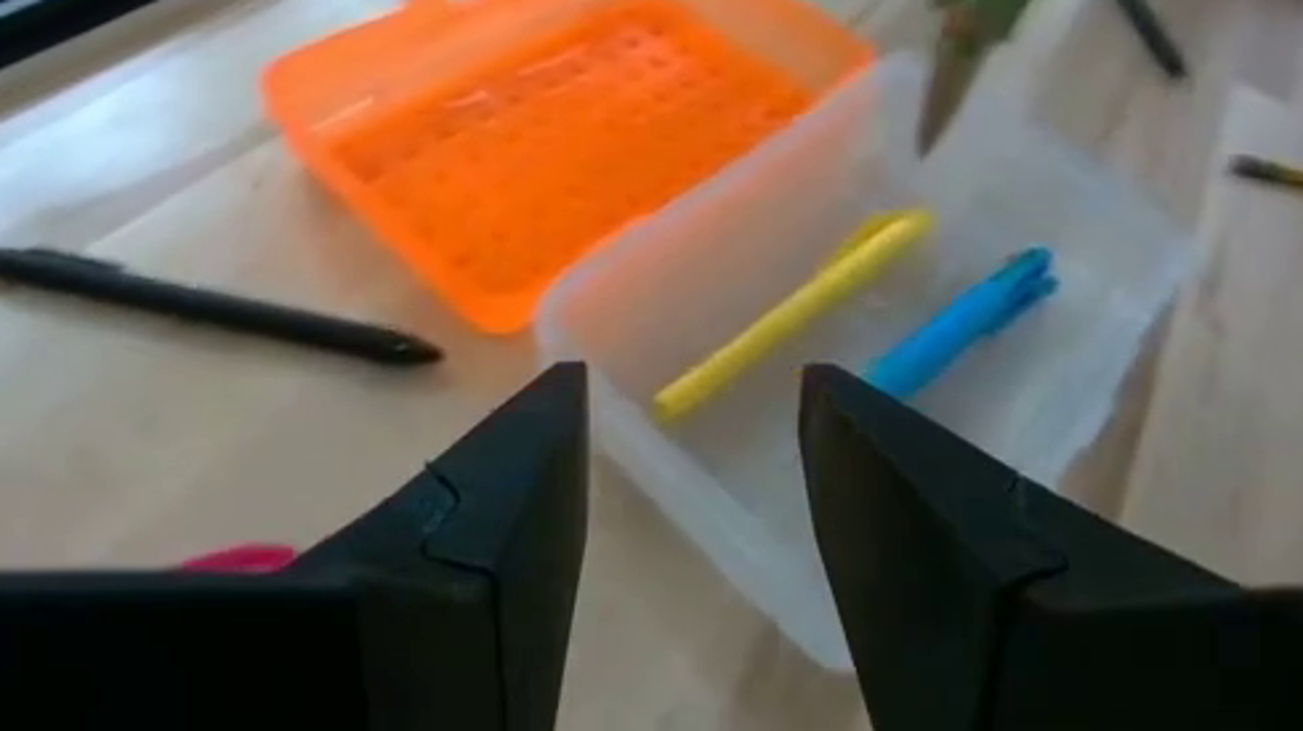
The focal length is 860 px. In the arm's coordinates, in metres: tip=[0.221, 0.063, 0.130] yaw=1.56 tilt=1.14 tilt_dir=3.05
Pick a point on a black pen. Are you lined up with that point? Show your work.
Black pen: at (57, 269)
Going straight down, the gripper lands: below the picture
Error right in the picture ≈ -0.163 m
Error up in the picture ≈ 0.114 m
Picture right, in the arm's axes = (cos(yaw), sin(yaw)) = (cos(1.56), sin(1.56)) = (0.011, 1.000)
Picture up, in the arm's axes = (-sin(yaw), cos(yaw)) = (-1.000, 0.011)
Move = error right × picture right + error up × picture up = -0.163 × (0.011, 1.000) + 0.114 × (-1.000, 0.011) = (-0.116, -0.162) m
New position = tip + move = (0.221, 0.063) + (-0.116, -0.162) = (0.105, -0.099) m
Length of the move = √((-0.116)² + (-0.162)²) = 0.199 m
Lined up (within 0.02 m)? 0.199 ≥ 0.02, so no
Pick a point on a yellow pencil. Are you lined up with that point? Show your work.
Yellow pencil: at (892, 229)
Going straight down, the gripper lands: below the picture
Error right in the picture ≈ 0.106 m
Error up in the picture ≈ 0.169 m
Picture right, in the arm's axes = (cos(yaw), sin(yaw)) = (cos(1.56), sin(1.56)) = (0.011, 1.000)
Picture up, in the arm's axes = (-sin(yaw), cos(yaw)) = (-1.000, 0.011)
Move = error right × picture right + error up × picture up = 0.106 × (0.011, 1.000) + 0.169 × (-1.000, 0.011) = (-0.168, 0.108) m
New position = tip + move = (0.221, 0.063) + (-0.168, 0.108) = (0.053, 0.171) m
Length of the move = √((-0.168)² + 0.108²) = 0.200 m
Lined up (within 0.02 m)? 0.200 ≥ 0.02, so no
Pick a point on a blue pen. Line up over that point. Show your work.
Blue pen: at (990, 304)
Going straight down, the gripper lands: below the picture
Error right in the picture ≈ 0.136 m
Error up in the picture ≈ 0.136 m
Picture right, in the arm's axes = (cos(yaw), sin(yaw)) = (cos(1.56), sin(1.56)) = (0.011, 1.000)
Picture up, in the arm's axes = (-sin(yaw), cos(yaw)) = (-1.000, 0.011)
Move = error right × picture right + error up × picture up = 0.136 × (0.011, 1.000) + 0.136 × (-1.000, 0.011) = (-0.135, 0.137) m
New position = tip + move = (0.221, 0.063) + (-0.135, 0.137) = (0.086, 0.200) m
Length of the move = √((-0.135)² + 0.137²) = 0.192 m
Lined up before the move (within 0.02 m)? 0.192 ≥ 0.02, so no
